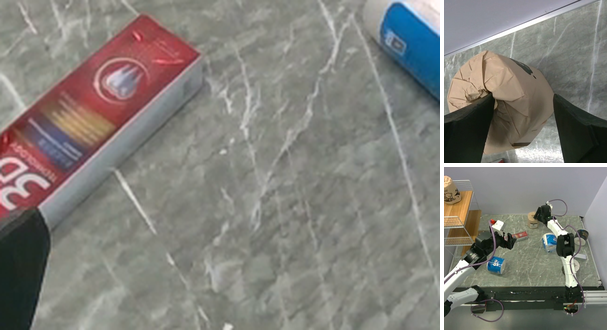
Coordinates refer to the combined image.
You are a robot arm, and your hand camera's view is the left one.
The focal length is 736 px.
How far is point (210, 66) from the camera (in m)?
0.539
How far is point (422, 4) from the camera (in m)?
0.474
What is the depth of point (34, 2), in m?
0.549
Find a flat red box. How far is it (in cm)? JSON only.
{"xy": [64, 134], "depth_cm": 45.9}
